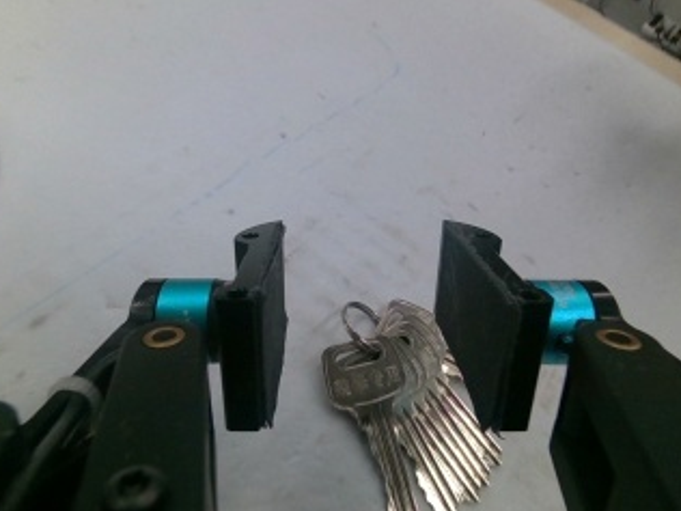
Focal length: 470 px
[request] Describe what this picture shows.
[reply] Two black gripper fingers with shiny teal joints are open above a bunch of silver keys on a ring, lying on a pale, scuffed surface.
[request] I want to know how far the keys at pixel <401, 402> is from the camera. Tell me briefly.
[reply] 14.4 centimeters.
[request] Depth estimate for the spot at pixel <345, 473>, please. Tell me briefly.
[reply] 12.9 centimeters or so.
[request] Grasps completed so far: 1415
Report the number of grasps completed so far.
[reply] 1415 grasps
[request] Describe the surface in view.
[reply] It is a flat, whitish-grey surface with smudges, specks and a faint blue line.
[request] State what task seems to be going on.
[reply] The gripper seems to be getting ready to pick up a bunch of keys.
